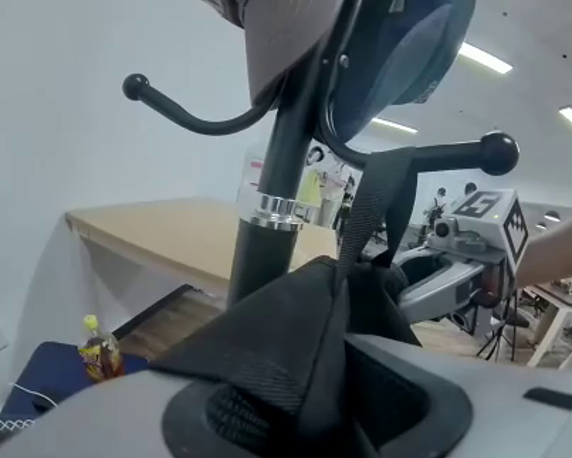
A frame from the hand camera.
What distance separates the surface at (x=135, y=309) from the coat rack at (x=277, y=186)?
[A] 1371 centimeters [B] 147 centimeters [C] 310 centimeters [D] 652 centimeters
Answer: B
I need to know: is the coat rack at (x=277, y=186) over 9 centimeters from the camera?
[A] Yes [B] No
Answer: A
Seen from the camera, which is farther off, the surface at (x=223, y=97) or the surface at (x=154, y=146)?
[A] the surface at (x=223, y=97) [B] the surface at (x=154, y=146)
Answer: A
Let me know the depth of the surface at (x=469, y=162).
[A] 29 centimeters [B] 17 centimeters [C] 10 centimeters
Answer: C
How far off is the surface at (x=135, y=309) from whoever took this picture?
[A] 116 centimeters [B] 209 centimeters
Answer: A
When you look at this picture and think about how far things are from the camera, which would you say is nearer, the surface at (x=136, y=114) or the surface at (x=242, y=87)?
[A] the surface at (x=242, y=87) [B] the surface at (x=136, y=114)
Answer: B
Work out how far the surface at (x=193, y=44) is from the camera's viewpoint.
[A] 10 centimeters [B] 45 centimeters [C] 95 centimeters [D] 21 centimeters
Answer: C
